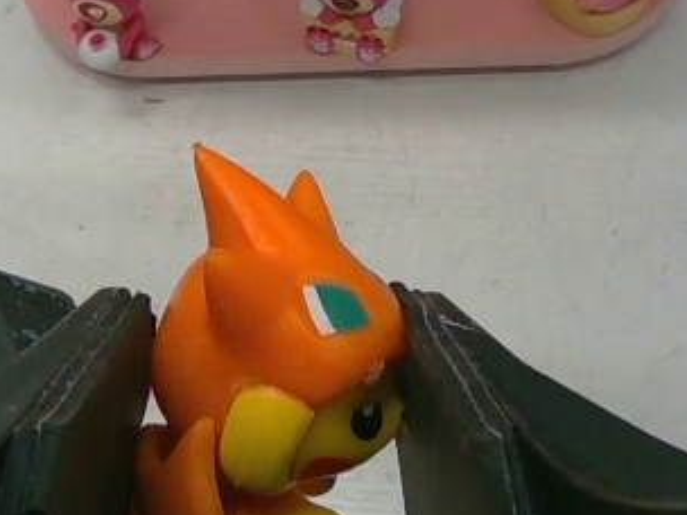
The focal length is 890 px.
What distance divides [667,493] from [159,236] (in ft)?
1.335

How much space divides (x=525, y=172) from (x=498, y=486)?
409mm

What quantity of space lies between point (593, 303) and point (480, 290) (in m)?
0.054

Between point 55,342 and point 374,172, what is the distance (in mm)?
372

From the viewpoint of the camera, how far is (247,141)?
19.11 inches

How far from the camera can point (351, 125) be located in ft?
1.605

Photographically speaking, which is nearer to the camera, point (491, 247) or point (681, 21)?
point (491, 247)

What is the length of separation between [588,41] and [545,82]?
0.109 ft

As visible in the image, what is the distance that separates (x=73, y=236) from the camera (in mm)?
461

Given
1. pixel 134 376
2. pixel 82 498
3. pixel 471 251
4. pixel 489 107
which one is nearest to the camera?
pixel 82 498

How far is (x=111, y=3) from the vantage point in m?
0.438

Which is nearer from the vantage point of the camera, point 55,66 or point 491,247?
point 491,247

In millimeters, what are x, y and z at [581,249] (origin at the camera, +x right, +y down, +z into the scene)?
(118, -5, 456)

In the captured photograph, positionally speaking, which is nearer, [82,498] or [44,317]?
[82,498]

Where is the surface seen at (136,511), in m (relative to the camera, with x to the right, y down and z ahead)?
(-0.029, 0.036, 0.127)

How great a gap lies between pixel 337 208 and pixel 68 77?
0.594ft

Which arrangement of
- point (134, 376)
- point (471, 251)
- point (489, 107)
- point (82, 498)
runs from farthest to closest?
1. point (489, 107)
2. point (471, 251)
3. point (134, 376)
4. point (82, 498)

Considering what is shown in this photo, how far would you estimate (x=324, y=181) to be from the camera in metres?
0.474

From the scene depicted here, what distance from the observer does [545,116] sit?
0.491 m

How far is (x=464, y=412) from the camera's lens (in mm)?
94

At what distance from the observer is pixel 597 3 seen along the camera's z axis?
458 millimetres

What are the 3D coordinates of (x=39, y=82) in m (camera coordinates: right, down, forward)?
(-0.179, -0.103, 0.506)

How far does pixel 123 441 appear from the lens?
4.58 inches
